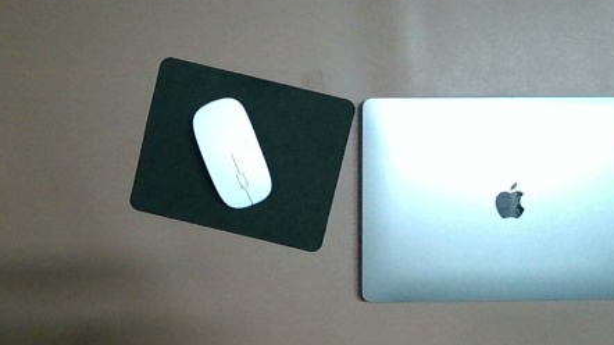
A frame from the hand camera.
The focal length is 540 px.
- Is the silver-grey laptop lost if only the right half of the frame is kept?
- no
- If the camera were pointing due south, would the silver-grey laptop be east or west of the white mouse?
- west
- Claim one: the white mouse is longer than the silver-grey laptop. Claim two: the white mouse is shorter than the silver-grey laptop. Which one can be accepted, claim two or claim one?
- claim two
- Which item needs a wide doorway for the arm to carry it through, the silver-grey laptop or the white mouse?
- the silver-grey laptop
